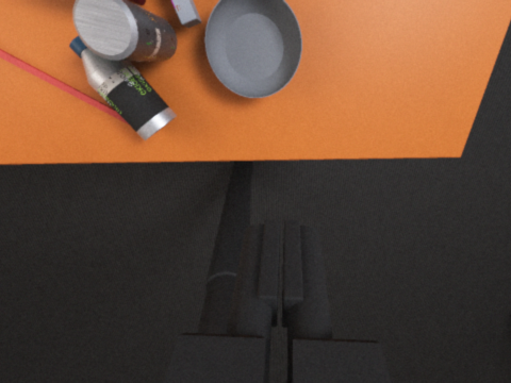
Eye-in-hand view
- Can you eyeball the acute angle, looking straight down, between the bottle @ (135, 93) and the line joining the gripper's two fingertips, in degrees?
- 55°
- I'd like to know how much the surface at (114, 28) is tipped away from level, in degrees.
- 0°
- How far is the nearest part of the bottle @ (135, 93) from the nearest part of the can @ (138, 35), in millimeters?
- 16 millimetres
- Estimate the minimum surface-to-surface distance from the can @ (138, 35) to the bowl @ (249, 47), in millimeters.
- 43 millimetres
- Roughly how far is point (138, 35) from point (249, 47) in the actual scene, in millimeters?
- 155 millimetres
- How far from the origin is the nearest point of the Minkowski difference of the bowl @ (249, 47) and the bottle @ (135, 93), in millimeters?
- 83 millimetres
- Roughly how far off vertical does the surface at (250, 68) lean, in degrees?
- 90°
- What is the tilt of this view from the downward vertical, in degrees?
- 27°
